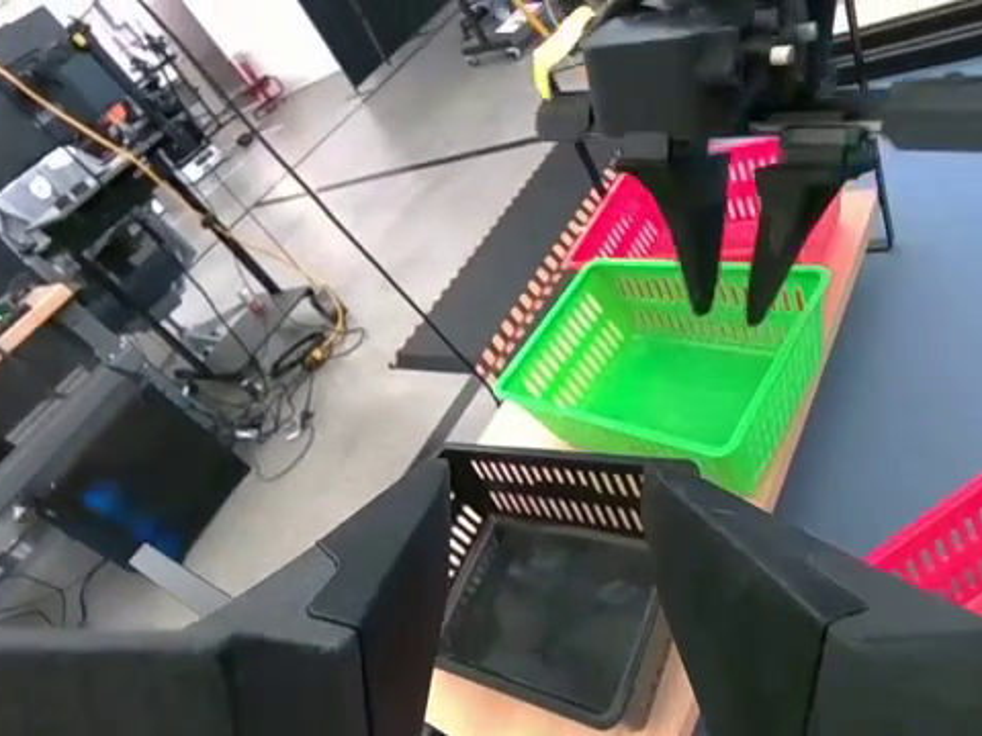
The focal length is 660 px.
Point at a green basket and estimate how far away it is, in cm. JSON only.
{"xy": [645, 379], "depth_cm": 42.4}
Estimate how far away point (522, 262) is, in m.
2.686
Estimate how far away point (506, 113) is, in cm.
412.0
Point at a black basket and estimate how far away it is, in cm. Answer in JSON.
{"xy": [555, 624], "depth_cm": 33.1}
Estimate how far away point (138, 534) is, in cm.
234.3
